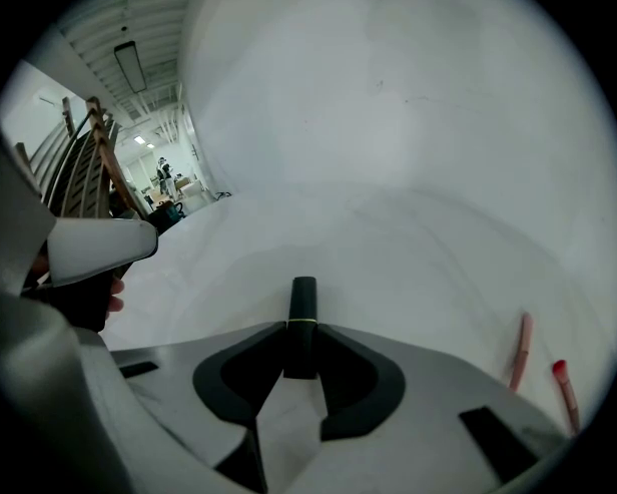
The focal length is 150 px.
If I'm looking through this camera, how far away is the spot at (267, 214)? Answer: Approx. 24.5 centimetres.
If I'm looking through this camera, how far away is the spot at (316, 278)? Answer: Approx. 14.1 centimetres.
If I'm looking through this camera, how far away is the spot at (174, 215)? Answer: Approx. 160.0 centimetres.
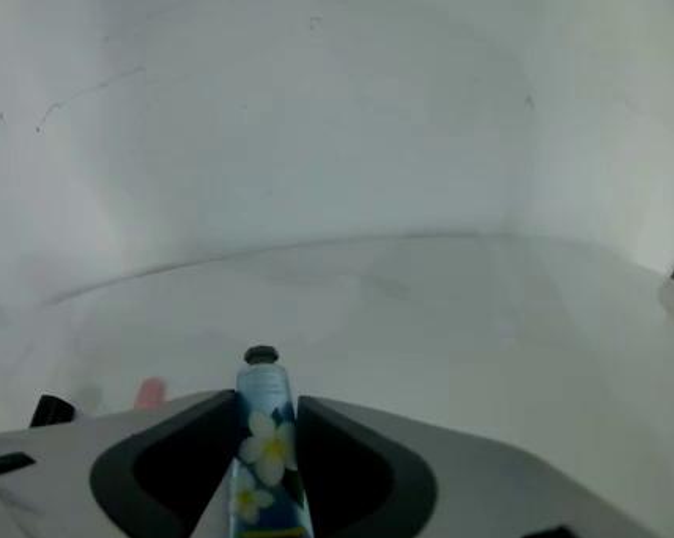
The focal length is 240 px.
If I'm looking through this camera, how far away is the spot at (230, 214)? Answer: Approx. 18.2 centimetres.
If I'm looking through this camera, how far away is the small blue flowered tube at (268, 493)? Answer: Approx. 7.1 centimetres.
If I'm looking through this camera, how far away is the spot at (140, 268)? Answer: Approx. 18.8 centimetres.
